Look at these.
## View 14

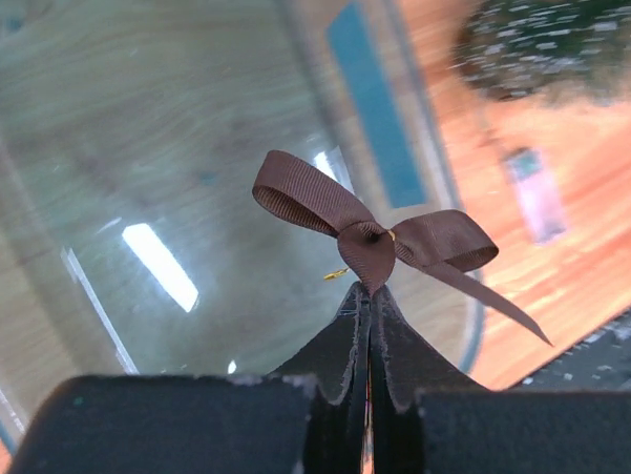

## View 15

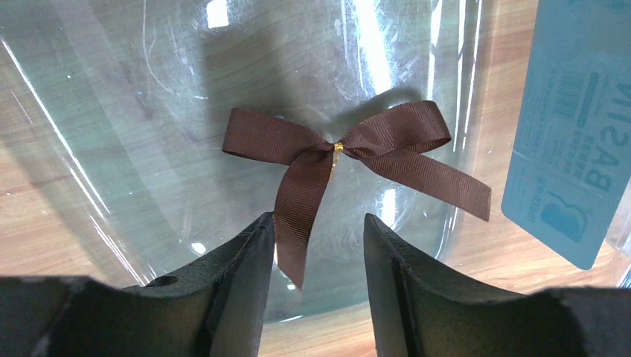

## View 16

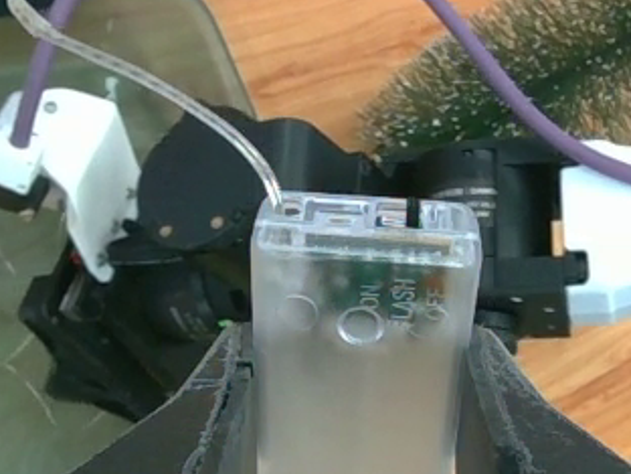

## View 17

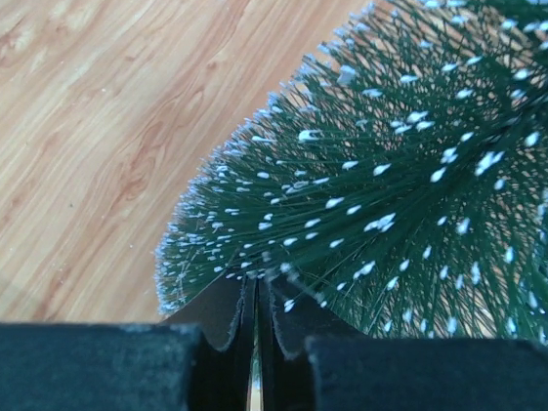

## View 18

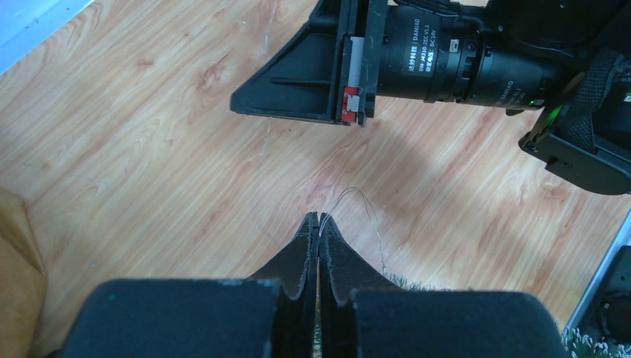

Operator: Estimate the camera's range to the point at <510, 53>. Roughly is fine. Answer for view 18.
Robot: 18 centimeters
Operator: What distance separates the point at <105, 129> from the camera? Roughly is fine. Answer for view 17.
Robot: 40 centimeters
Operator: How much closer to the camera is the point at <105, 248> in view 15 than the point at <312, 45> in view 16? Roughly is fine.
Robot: 50 centimeters
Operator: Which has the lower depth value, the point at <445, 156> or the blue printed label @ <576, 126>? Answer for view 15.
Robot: The blue printed label @ <576, 126>
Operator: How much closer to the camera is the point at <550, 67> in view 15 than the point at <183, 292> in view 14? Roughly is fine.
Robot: 19 centimeters
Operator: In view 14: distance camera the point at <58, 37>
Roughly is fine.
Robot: 29 centimeters
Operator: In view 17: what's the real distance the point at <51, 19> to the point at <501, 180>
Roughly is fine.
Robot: 46 centimeters
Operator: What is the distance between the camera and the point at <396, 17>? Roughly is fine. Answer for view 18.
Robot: 19 centimeters
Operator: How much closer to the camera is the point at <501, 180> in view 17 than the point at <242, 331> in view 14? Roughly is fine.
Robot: 22 centimeters
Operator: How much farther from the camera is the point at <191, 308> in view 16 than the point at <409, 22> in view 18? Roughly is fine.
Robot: 19 centimeters
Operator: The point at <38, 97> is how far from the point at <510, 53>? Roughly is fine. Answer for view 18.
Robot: 43 centimeters
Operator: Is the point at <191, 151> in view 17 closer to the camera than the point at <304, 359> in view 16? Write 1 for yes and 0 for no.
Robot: 0
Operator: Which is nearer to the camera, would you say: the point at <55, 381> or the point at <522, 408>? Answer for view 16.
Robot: The point at <522, 408>
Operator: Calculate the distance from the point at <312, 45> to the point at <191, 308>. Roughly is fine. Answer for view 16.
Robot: 35 centimeters
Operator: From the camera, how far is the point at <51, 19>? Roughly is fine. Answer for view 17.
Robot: 42 centimeters
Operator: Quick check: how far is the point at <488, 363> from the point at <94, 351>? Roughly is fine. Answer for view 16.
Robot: 30 centimeters
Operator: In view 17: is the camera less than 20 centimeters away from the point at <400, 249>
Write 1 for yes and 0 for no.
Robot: 1
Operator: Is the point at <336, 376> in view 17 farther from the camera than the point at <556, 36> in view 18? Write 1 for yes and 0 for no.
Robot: 0
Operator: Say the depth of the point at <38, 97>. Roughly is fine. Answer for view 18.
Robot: 34 centimeters
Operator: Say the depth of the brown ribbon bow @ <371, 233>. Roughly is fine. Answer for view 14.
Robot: 15 centimeters
